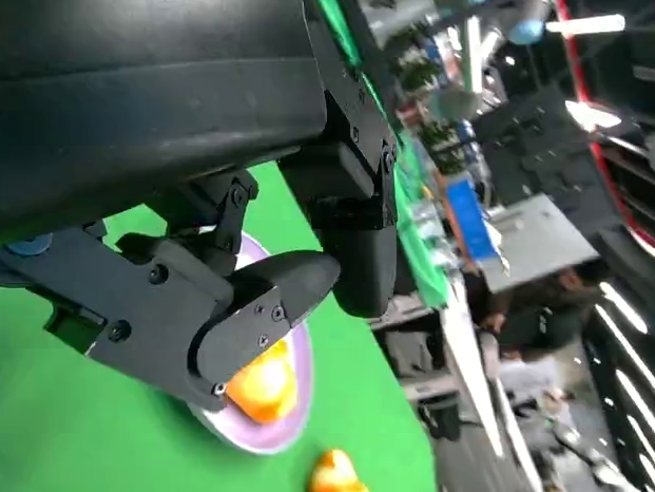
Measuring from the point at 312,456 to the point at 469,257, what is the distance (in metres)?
0.855

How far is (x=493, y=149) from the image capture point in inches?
91.40

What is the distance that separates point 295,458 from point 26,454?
24.6cm

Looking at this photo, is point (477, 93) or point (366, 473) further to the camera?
point (477, 93)

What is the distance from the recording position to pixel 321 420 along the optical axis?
0.459 meters

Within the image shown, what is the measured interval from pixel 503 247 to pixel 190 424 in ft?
4.648

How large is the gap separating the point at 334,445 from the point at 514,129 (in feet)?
7.404

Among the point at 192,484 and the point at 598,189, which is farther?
the point at 598,189

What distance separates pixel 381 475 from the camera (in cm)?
54.8

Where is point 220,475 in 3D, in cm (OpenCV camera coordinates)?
(-7.8, 16.8, 30.1)

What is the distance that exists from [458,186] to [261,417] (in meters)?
0.960

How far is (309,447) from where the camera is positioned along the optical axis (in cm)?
41.8

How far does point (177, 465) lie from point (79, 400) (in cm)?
8.2

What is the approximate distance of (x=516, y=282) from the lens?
52.67 inches

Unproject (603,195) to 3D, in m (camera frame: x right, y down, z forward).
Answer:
(1.376, -0.251, 2.027)

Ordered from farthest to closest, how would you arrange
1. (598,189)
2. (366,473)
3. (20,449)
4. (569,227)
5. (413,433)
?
(598,189)
(569,227)
(413,433)
(366,473)
(20,449)

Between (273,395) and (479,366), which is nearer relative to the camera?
(273,395)

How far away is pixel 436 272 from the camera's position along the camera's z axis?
1112mm

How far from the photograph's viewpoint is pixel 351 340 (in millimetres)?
618

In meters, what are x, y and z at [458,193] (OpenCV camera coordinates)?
(0.356, -0.143, 1.128)

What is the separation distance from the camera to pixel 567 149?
212.8 cm

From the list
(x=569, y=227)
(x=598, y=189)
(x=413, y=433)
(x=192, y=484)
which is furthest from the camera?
(x=598, y=189)

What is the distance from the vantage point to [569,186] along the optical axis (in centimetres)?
209.9
